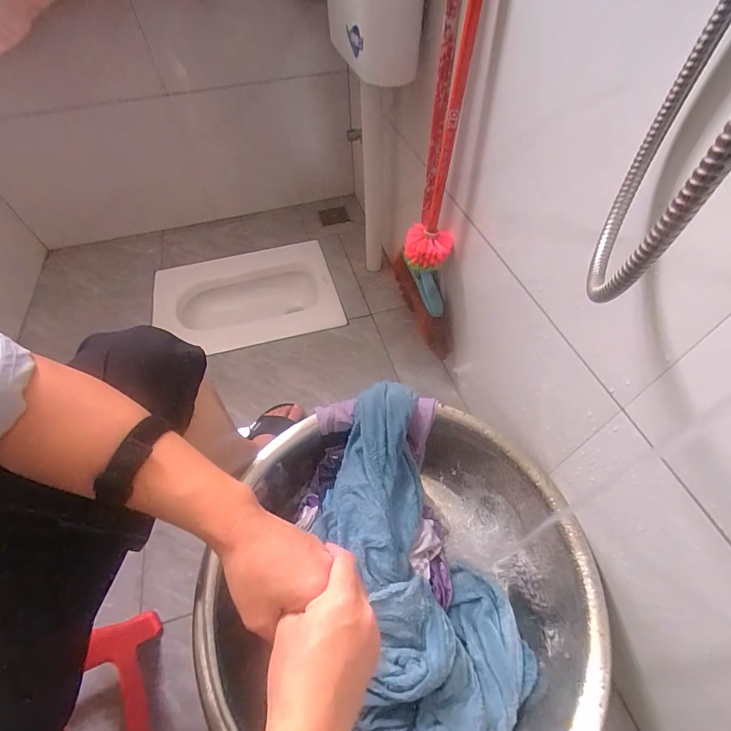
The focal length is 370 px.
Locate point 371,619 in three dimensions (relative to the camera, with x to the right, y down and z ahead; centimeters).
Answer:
(0.4, 20.3, 29.1)

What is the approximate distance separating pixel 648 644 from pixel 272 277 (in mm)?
1235

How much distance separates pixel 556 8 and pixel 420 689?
2.614ft

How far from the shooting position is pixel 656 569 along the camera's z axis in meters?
0.442

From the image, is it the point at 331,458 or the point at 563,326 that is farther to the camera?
the point at 331,458

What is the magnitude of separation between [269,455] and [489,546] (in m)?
0.428

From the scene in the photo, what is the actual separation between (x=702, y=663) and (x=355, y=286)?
1043mm

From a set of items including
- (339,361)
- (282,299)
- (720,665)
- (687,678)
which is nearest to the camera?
(720,665)

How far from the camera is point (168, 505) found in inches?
11.84

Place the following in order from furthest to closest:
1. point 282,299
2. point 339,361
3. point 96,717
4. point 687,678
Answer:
point 282,299 → point 339,361 → point 96,717 → point 687,678

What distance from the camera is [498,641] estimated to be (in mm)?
553

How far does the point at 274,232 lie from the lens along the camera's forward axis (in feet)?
4.238

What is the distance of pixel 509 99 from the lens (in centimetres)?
50.1

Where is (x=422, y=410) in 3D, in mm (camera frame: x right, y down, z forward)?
(108, 86, 690)

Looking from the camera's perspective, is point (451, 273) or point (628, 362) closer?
point (628, 362)

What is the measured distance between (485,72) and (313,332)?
70.0 centimetres

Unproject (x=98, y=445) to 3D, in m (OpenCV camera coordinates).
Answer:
(-0.217, 0.065, 0.297)

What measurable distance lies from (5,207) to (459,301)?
1.372 meters

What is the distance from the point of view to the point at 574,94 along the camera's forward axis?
421 mm

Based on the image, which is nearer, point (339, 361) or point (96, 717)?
point (96, 717)

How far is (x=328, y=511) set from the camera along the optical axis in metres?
0.610

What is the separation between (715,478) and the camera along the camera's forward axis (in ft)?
1.129

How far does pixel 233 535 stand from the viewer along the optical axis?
0.996 feet
